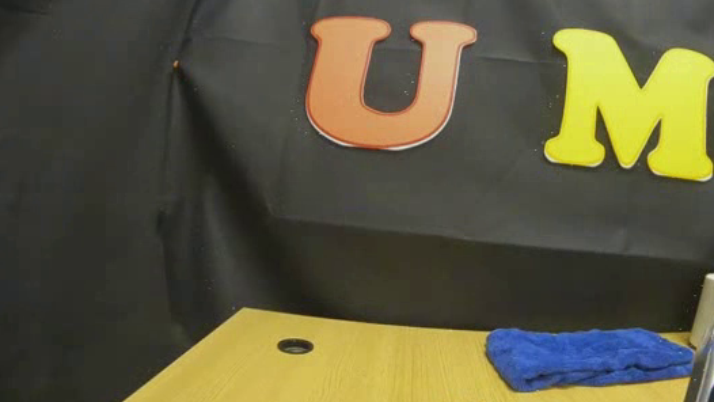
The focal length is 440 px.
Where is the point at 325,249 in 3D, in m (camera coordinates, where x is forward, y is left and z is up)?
(0.755, 0.057, -0.094)

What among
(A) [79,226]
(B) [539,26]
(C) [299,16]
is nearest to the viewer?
(A) [79,226]

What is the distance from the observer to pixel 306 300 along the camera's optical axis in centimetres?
77.2

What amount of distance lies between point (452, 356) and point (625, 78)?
2.105 feet

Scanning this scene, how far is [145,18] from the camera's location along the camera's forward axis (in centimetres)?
70.2

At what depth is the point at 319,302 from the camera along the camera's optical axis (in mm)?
764

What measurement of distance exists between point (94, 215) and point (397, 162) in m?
0.551

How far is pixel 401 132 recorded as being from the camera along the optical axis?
754mm

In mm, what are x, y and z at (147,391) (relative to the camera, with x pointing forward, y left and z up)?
(419, 258, -236)

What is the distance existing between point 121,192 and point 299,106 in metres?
0.374

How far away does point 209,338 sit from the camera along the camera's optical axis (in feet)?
1.998

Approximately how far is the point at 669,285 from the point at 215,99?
3.081ft

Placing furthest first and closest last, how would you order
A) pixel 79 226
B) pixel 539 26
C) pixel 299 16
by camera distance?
pixel 299 16
pixel 539 26
pixel 79 226

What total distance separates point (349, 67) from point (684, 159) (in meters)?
0.658

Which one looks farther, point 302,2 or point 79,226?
point 302,2

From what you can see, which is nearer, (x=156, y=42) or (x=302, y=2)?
(x=156, y=42)

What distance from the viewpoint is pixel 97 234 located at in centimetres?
67.1

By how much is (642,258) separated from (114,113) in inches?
38.93

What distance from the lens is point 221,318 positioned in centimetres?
81.1

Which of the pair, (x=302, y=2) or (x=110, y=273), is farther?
(x=302, y=2)

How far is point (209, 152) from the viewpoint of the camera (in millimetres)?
806

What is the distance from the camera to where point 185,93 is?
80.0cm

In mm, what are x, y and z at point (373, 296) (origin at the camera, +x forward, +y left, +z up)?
(738, -26, -188)
